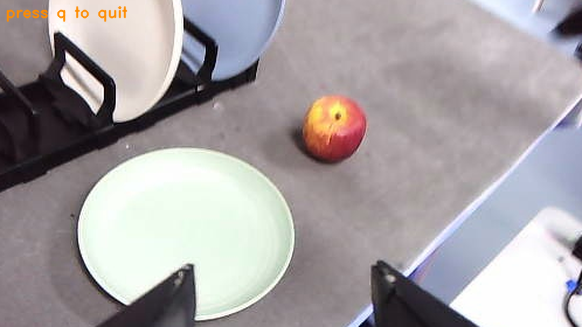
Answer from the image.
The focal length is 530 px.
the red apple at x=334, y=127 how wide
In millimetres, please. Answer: 73 millimeters.
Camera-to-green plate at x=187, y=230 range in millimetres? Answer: 522 millimeters.
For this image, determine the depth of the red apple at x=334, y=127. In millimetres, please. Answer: 595 millimeters.
